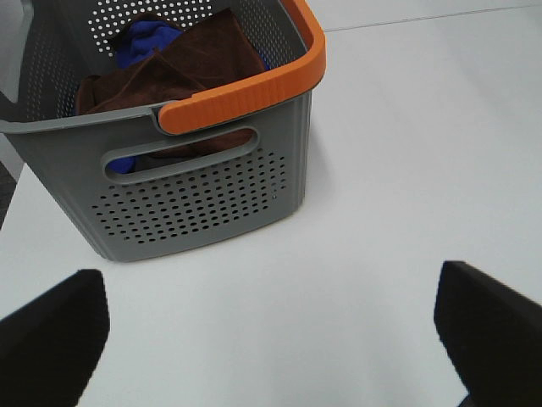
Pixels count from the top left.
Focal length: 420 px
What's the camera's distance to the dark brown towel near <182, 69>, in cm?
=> 54.3
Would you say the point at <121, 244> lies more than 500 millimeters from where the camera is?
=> No
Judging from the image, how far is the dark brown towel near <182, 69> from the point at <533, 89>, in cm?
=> 47.6
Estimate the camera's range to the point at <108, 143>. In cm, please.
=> 29.3
